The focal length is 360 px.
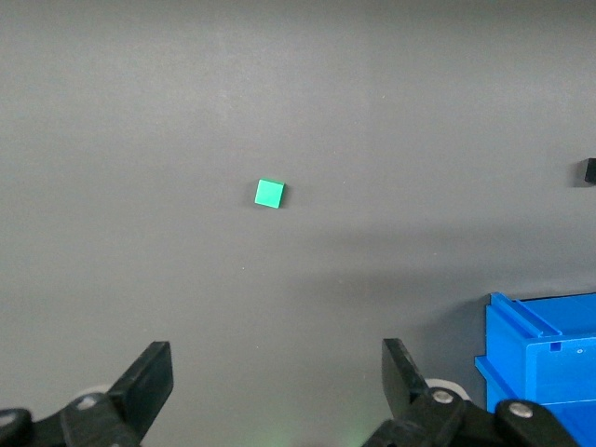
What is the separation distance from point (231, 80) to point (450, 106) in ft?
1.054

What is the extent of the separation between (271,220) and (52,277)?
0.383 meters

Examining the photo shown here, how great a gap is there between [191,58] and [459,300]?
56.0 cm

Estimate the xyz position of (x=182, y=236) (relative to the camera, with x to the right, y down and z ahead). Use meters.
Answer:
(-0.190, 0.014, 0.577)

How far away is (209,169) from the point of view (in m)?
0.553

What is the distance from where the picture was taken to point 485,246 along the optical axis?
57.1 cm

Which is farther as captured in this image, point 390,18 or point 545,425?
point 390,18

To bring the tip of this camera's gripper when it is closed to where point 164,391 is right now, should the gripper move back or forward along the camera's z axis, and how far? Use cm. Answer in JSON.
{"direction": "back", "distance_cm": 2.1}

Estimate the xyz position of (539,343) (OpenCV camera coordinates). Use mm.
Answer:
(301, 146, 450)

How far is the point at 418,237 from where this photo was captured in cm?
57.1

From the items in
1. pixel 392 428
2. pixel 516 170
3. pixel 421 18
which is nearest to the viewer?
pixel 392 428

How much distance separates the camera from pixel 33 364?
2.088 ft

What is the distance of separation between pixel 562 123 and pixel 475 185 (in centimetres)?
15.0

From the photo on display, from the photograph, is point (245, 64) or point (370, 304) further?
point (370, 304)

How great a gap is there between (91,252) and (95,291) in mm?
69

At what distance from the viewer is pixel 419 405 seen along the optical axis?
0.102 meters

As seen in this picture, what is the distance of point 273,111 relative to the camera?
1.744 ft

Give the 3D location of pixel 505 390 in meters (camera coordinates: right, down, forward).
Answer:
(0.300, 0.239, 0.525)

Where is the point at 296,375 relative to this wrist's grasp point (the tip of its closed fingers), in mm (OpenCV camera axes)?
(3, 198, 467)

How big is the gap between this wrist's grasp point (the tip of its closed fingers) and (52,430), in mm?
87

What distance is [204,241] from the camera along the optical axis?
1.901ft

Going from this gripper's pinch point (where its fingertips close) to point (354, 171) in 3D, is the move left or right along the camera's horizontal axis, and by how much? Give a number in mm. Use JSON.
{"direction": "right", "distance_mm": 92}

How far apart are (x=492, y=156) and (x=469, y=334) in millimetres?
295

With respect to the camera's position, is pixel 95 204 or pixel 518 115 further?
pixel 95 204

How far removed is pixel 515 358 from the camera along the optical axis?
49.5 centimetres

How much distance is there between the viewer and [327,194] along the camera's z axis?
1.832ft

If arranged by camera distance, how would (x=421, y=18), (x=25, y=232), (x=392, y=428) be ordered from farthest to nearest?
(x=25, y=232)
(x=421, y=18)
(x=392, y=428)
